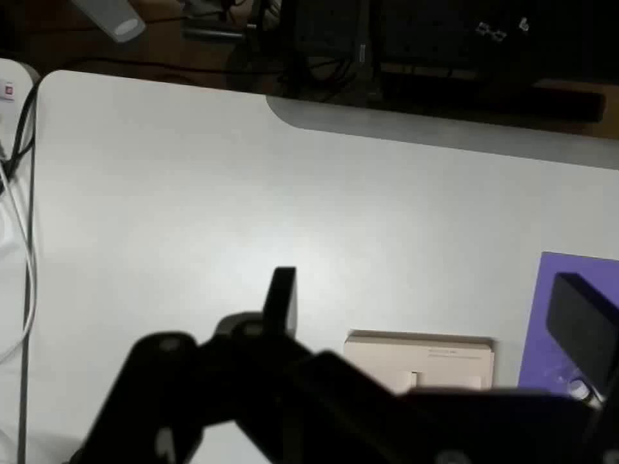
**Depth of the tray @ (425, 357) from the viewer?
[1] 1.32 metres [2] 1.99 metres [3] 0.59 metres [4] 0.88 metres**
3

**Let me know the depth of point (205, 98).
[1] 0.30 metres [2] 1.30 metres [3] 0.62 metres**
3

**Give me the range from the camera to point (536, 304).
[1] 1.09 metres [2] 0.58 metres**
2

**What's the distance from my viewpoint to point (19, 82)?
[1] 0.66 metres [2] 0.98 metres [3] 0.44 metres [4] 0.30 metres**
1

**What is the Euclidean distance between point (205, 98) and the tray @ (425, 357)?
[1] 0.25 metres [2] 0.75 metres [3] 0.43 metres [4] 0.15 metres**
3

